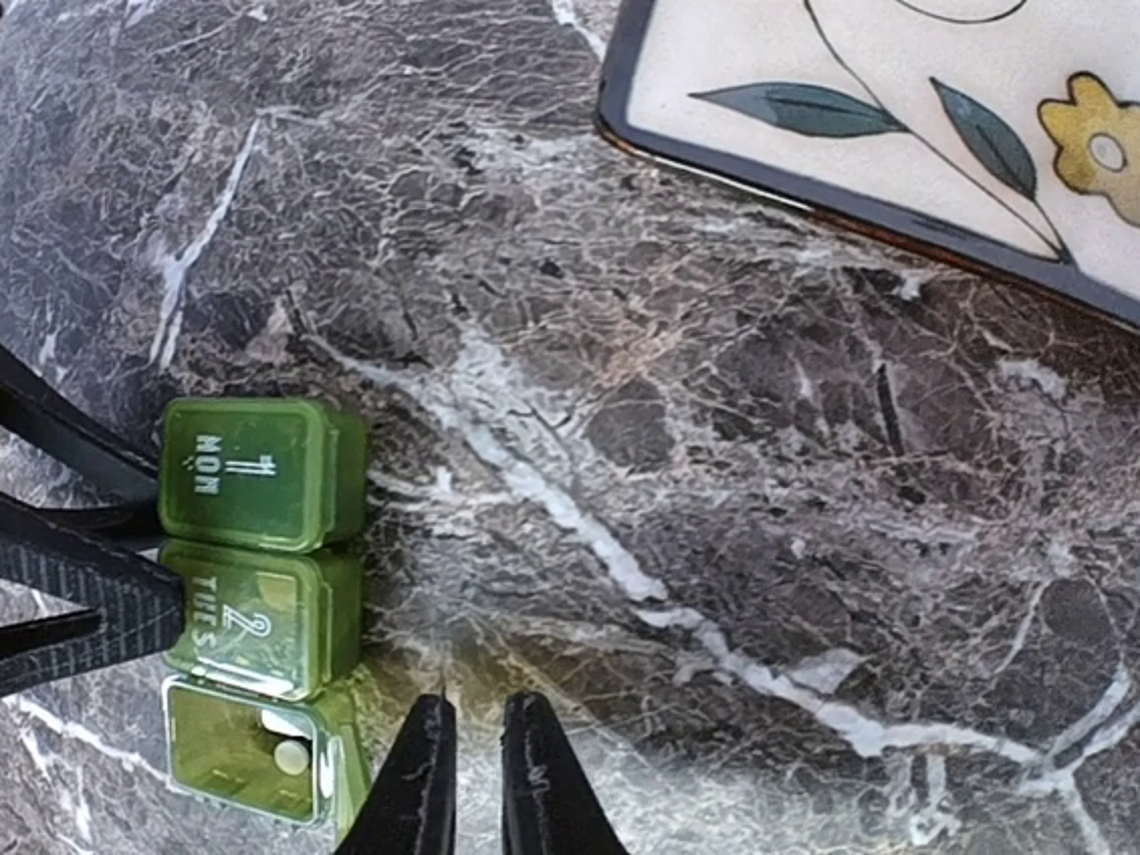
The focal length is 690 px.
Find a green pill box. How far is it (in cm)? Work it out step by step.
Position in the image: (263, 472)
Edges: (263, 400), (263, 549)
Apparent size = 549 - 400 = 149 px
True size ~ 2.8 cm
Distance from the camera = focal length * true size / apparent size = 690 * 2.8 / 149 = 13.0 cm
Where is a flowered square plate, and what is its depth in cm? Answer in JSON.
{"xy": [908, 63], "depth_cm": 10.8}
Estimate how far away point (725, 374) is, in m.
0.123
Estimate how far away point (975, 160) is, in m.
0.098
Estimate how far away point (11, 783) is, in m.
0.175
